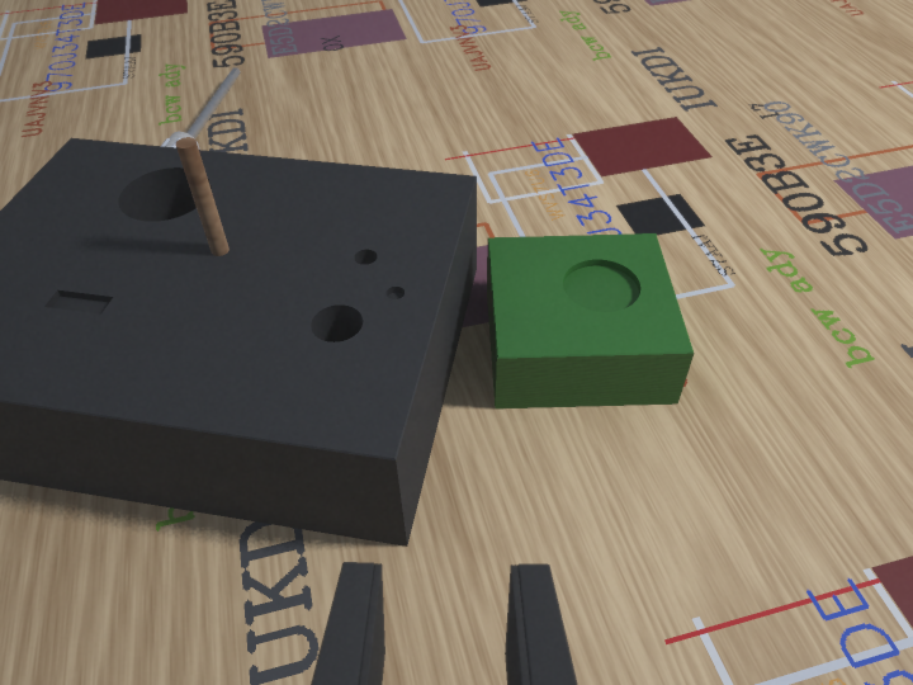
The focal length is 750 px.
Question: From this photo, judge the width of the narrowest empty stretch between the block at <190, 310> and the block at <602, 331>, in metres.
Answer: Roughly 0.007 m

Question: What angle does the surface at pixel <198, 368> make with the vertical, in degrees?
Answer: Roughly 90°

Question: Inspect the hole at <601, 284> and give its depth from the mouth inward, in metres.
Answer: Roughly 0.004 m

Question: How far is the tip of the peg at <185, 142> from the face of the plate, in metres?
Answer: Roughly 0.049 m

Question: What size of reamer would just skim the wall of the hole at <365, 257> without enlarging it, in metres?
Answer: Roughly 0.009 m

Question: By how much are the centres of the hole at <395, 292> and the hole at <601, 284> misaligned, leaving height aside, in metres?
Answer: Roughly 0.087 m

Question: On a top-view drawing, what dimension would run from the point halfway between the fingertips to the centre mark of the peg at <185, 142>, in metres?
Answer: Roughly 0.193 m

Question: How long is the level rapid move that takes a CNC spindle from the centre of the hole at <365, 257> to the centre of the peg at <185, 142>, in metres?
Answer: Roughly 0.058 m

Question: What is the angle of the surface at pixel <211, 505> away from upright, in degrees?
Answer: Roughly 0°

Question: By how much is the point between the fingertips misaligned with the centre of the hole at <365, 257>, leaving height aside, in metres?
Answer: Roughly 0.169 m

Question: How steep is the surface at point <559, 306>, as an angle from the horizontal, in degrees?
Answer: Roughly 0°

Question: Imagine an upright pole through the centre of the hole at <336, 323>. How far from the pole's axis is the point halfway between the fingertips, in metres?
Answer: Roughly 0.136 m

